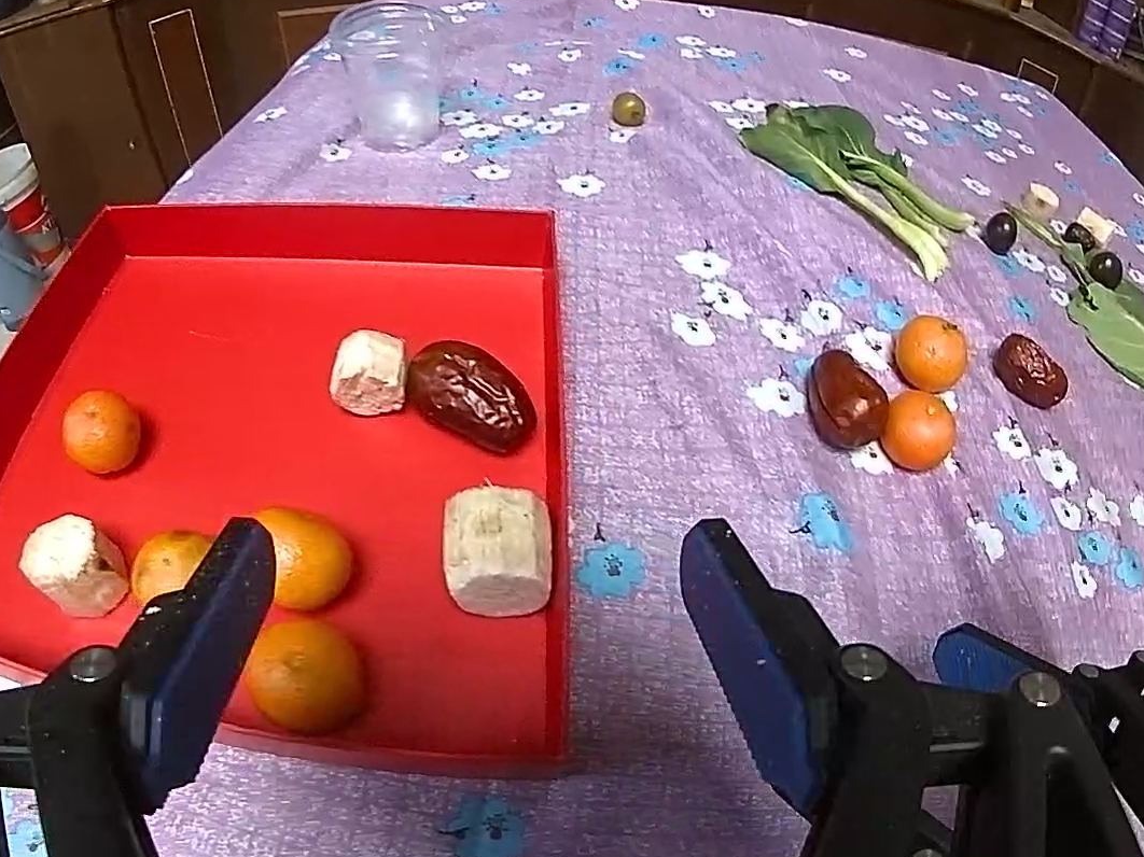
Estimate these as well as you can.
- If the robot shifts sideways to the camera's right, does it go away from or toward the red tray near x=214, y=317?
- away from
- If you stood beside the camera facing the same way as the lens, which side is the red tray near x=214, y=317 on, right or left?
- left
